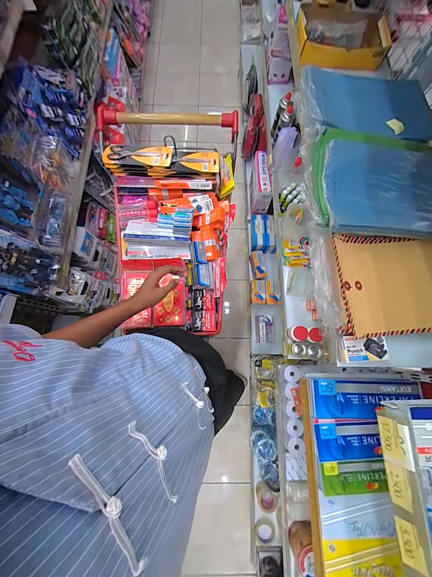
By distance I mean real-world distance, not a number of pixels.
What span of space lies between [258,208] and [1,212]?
125.9cm

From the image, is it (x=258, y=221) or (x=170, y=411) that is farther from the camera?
(x=258, y=221)

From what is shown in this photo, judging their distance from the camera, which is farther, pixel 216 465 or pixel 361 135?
pixel 216 465

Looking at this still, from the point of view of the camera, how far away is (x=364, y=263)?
0.56 meters

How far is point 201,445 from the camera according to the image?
346 millimetres

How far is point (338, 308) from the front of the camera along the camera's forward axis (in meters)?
0.49

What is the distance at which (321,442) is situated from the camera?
595 millimetres

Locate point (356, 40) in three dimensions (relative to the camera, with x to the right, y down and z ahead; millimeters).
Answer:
(533, -939, 812)

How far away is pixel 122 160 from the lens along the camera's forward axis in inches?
25.33

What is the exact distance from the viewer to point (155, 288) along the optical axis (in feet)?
1.66

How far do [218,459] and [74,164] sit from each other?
1746mm

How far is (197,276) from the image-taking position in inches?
26.37

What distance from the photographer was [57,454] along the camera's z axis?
0.17 metres

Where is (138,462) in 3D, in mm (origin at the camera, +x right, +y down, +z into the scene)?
(-75, 167, 206)

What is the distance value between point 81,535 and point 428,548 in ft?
1.40

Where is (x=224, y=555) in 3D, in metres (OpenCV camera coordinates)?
(0.046, 1.517, 1.219)

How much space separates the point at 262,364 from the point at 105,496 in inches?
44.44

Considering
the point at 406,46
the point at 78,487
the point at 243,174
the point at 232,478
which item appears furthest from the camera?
the point at 243,174

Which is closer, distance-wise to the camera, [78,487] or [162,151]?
[78,487]

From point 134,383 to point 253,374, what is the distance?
1.03 meters

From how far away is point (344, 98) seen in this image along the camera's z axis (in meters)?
0.63

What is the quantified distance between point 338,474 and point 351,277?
526 millimetres

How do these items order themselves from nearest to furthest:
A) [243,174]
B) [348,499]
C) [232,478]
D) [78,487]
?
[78,487]
[348,499]
[232,478]
[243,174]
